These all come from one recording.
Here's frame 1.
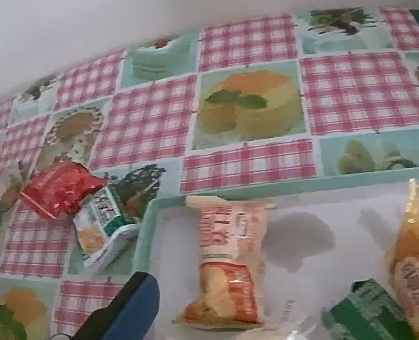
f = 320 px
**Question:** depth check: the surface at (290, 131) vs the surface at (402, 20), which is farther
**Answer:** The surface at (402, 20)

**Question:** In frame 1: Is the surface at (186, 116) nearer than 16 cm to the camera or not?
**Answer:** Nope

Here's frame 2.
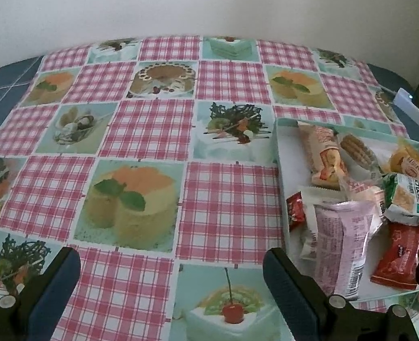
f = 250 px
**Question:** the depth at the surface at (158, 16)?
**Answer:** 47.7 cm

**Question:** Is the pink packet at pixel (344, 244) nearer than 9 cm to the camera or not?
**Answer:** Nope

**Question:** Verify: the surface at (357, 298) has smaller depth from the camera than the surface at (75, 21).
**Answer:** Yep

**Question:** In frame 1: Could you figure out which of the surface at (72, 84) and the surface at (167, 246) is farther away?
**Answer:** The surface at (72, 84)

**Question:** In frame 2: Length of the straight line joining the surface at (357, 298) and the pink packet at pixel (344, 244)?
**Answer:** 8.5 cm

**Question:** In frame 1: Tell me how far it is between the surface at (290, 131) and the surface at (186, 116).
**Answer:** 11.8 cm

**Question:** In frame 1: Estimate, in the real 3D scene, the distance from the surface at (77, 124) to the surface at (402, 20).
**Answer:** 45.5 cm

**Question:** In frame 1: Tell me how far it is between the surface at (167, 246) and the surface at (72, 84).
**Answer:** 33.2 cm

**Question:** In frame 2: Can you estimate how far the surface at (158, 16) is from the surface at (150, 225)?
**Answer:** 46.7 cm

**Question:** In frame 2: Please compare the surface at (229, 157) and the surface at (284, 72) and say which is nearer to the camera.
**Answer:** The surface at (229, 157)

